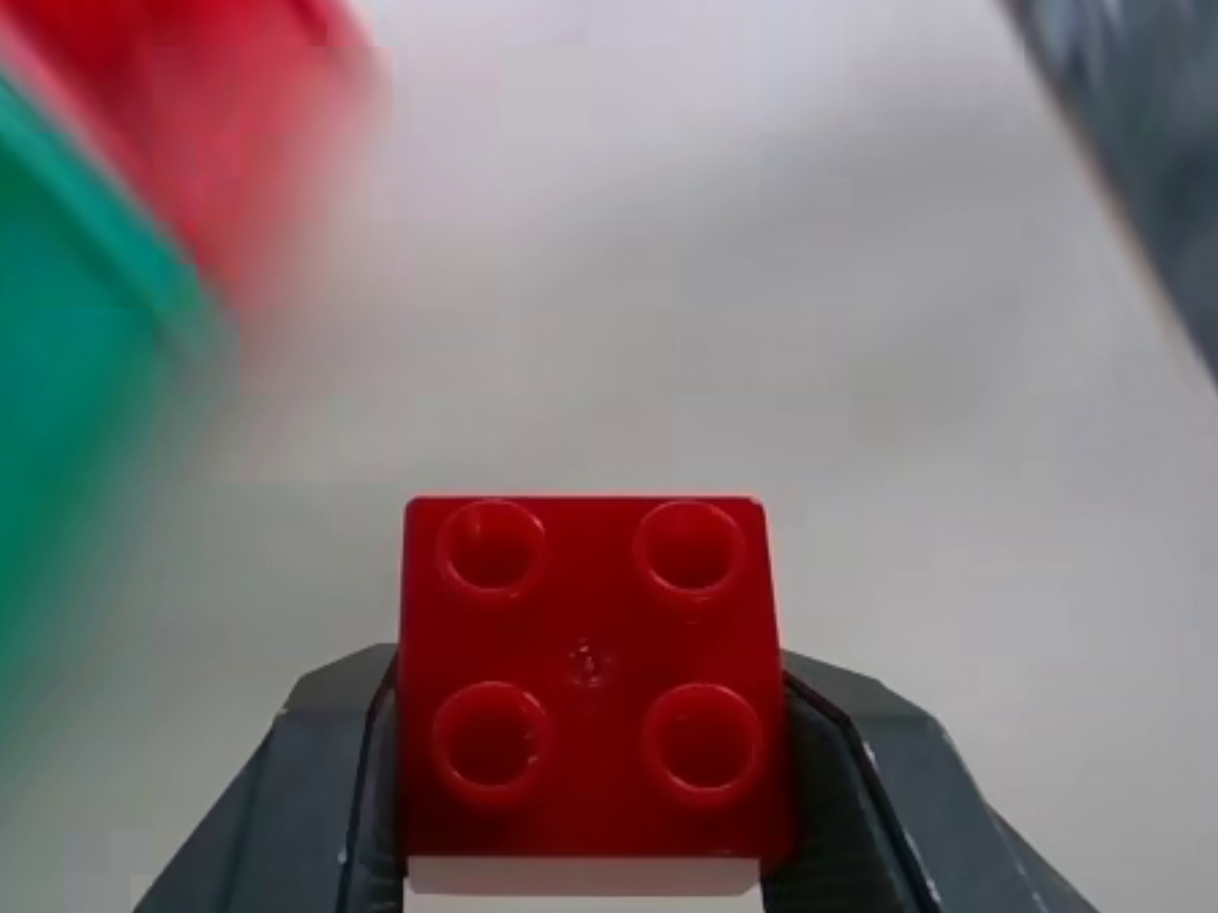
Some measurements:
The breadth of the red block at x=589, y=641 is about 32 millimetres.
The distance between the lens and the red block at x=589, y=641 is 91 millimetres.
